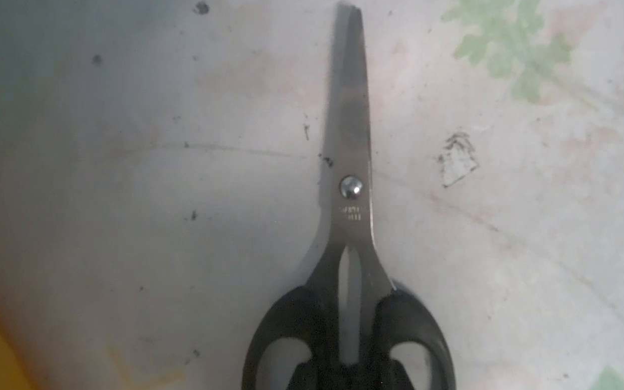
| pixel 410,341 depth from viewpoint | 0.088 m. |
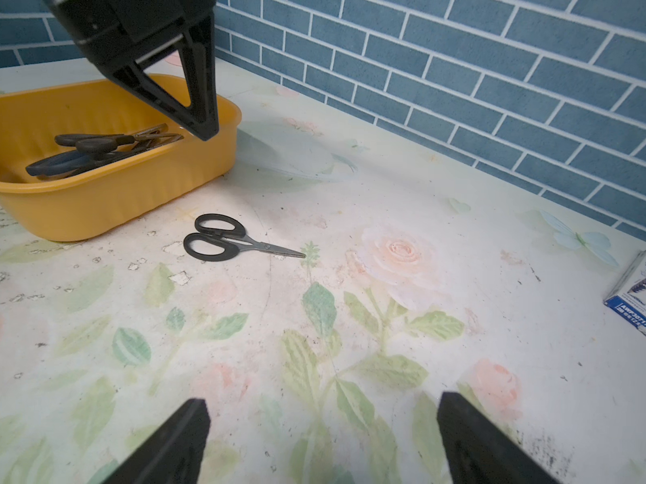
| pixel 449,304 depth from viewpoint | 0.285 m. |
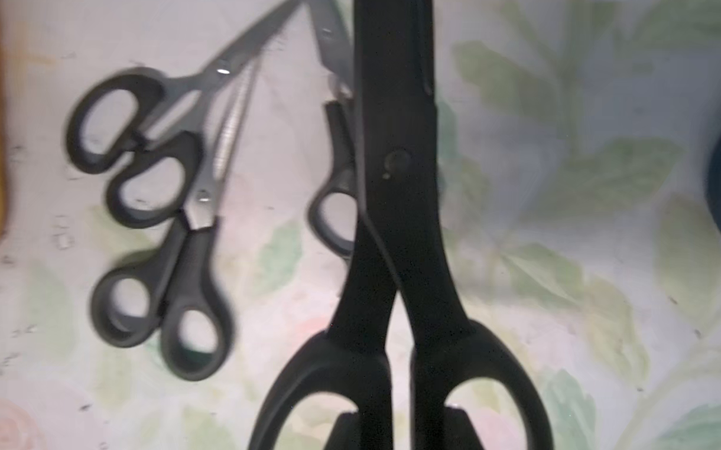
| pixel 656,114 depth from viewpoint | 0.144 m. |
